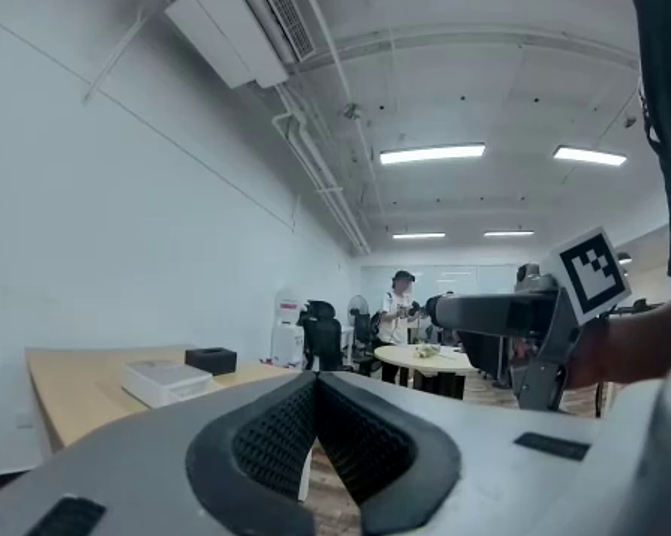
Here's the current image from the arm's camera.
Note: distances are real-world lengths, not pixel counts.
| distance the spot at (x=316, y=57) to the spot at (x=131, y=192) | 192 centimetres |
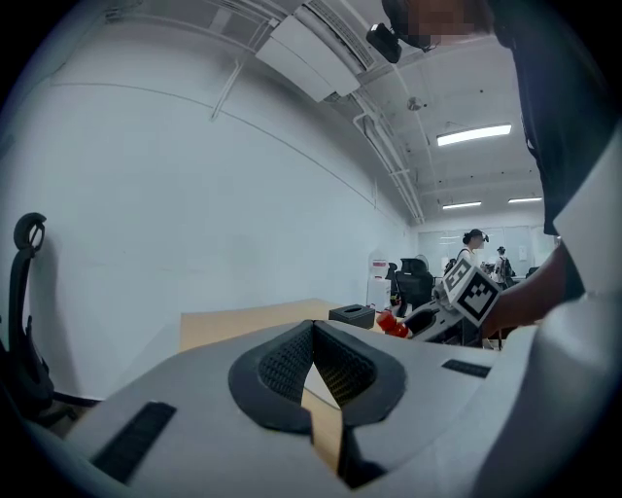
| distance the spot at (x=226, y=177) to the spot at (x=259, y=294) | 82 centimetres |
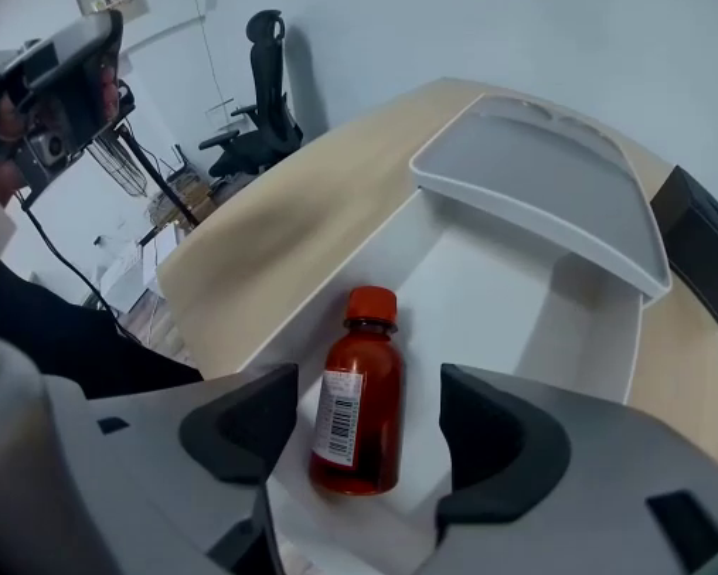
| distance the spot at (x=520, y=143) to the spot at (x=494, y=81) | 77 centimetres |
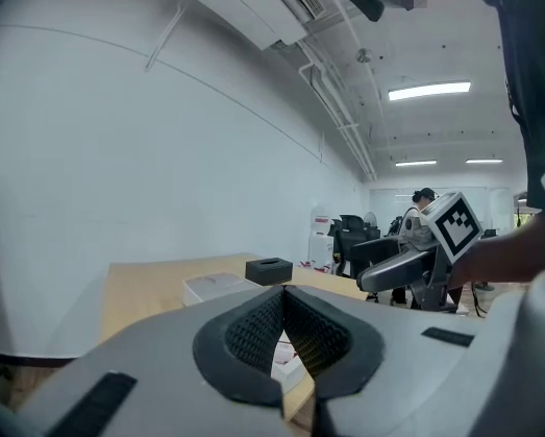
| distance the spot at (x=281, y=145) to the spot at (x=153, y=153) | 134 centimetres |
